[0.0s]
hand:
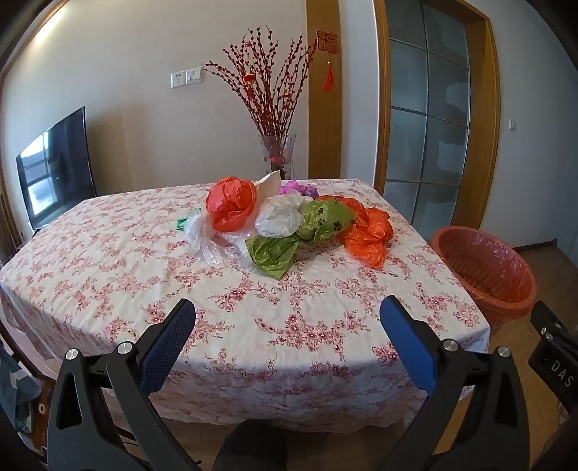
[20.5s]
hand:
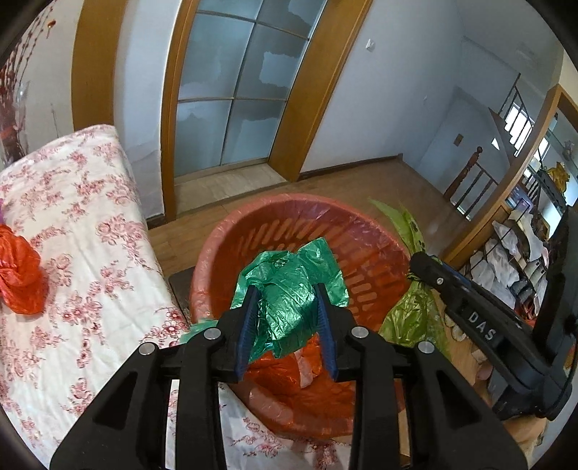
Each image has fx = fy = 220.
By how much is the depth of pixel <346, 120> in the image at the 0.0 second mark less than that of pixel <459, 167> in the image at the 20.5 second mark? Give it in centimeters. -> 245.0 centimeters
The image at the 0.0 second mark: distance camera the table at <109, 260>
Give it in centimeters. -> 30.7 centimeters
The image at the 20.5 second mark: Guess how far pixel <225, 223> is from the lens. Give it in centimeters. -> 21.7 centimeters
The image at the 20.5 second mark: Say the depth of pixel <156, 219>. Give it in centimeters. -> 102.0 centimeters
